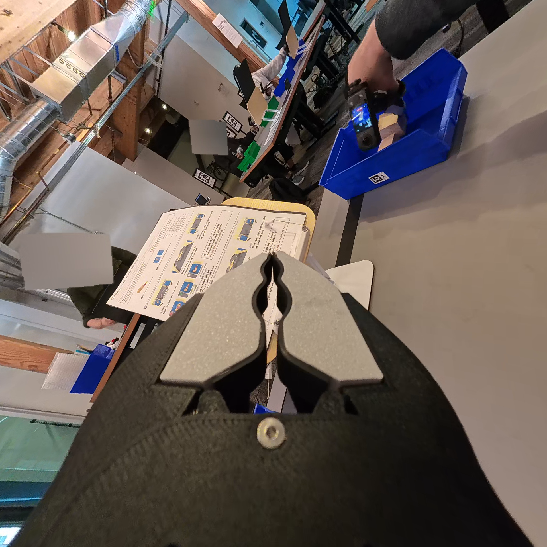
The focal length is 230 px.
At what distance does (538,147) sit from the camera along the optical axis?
0.338 meters

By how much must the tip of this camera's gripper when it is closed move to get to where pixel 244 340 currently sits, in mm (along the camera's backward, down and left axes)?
(69, 32, 9)

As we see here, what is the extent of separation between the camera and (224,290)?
0.314ft

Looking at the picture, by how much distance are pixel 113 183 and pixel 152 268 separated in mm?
4662

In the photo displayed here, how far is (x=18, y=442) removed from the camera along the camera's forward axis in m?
3.335

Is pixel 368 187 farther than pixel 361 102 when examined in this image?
Yes

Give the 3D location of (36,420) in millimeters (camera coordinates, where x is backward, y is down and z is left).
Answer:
(-3384, 2170, 3502)

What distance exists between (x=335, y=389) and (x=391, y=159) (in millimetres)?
563

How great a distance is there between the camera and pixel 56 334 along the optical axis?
9.775 feet

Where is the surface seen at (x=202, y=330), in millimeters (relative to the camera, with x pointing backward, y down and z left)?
(-77, 19, 24)

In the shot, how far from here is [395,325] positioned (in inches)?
15.84

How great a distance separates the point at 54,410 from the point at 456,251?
14.204 feet

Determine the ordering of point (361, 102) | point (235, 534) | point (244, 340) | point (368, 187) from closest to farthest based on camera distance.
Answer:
point (235, 534)
point (244, 340)
point (361, 102)
point (368, 187)

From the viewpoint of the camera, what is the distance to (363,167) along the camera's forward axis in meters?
0.537

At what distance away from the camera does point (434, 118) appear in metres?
0.529

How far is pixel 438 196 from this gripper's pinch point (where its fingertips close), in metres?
0.456

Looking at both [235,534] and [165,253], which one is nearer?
[235,534]

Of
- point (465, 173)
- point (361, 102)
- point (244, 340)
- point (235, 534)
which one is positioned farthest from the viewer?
point (361, 102)

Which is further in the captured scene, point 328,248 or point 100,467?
point 328,248

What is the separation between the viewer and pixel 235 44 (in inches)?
139.56

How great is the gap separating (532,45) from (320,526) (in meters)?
0.746

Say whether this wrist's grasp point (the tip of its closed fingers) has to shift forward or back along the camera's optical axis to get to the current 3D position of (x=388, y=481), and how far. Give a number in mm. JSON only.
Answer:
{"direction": "back", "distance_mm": 100}

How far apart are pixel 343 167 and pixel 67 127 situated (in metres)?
4.651

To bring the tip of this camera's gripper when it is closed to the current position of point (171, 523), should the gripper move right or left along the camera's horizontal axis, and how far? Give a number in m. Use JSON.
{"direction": "left", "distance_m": 0.017}

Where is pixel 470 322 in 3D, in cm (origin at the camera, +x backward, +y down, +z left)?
(-31.6, 6.8, -27.2)

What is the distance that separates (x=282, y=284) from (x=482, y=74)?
27.88 inches

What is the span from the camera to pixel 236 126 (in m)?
3.659
